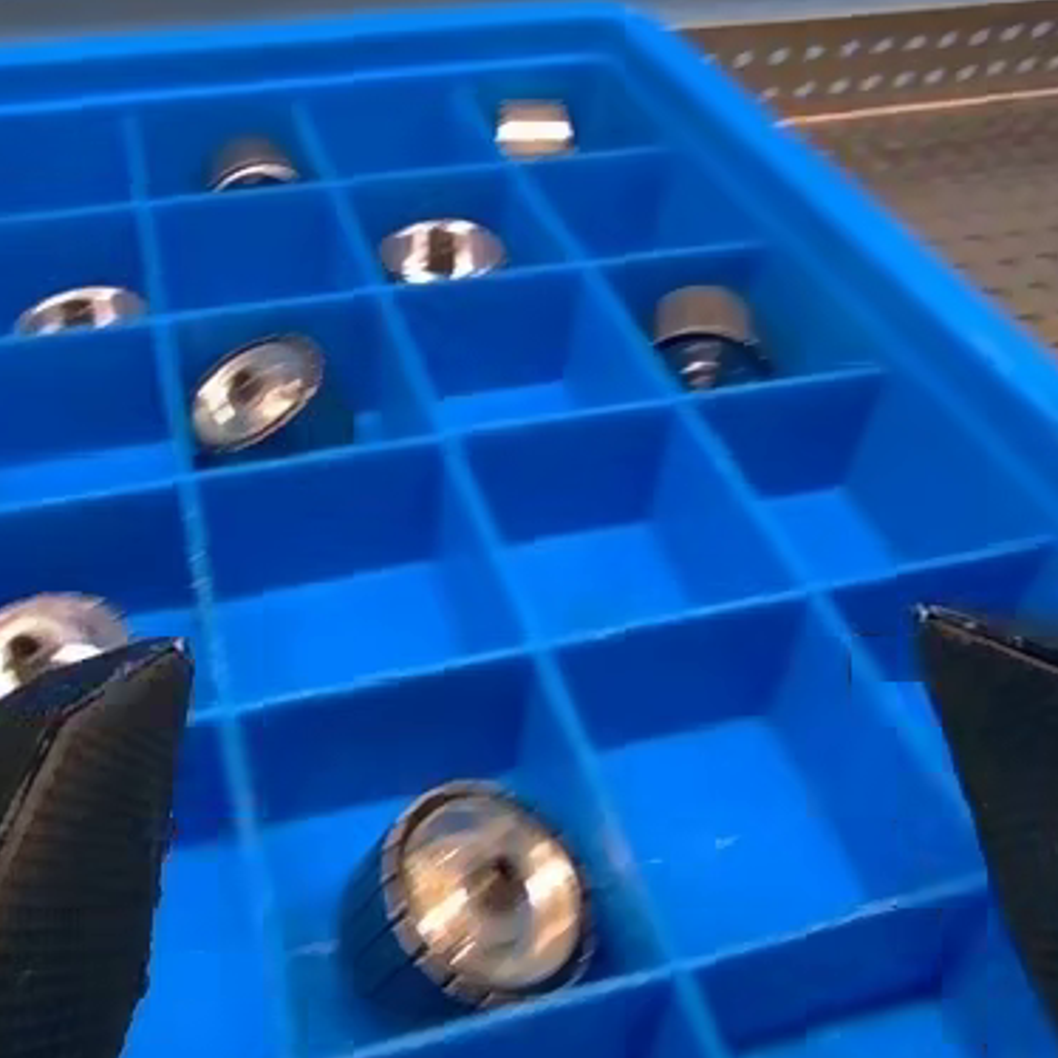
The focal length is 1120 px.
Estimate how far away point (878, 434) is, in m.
0.248
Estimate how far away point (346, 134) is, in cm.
32.3
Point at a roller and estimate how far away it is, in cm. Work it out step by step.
Position in the image: (468, 892)
Edge pixels: (345, 909), (586, 882)
Span in pixels = √((586 - 345)² + (909 - 882)²) = 243 px
Physical span ≈ 3.7 cm
Distance from the camera = focal length × physical span / span in pixels = 1120 × 3.7 / 243 = 17.1 cm
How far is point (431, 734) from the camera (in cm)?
19.5
